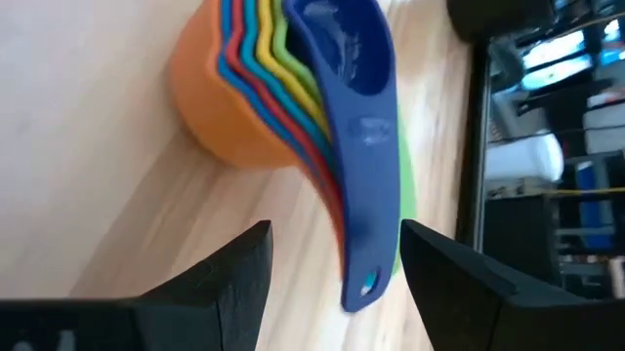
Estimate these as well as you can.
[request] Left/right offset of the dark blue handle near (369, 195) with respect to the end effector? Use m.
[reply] 0.010 to the right
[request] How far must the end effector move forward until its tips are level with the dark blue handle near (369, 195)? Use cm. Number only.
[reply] 0.6
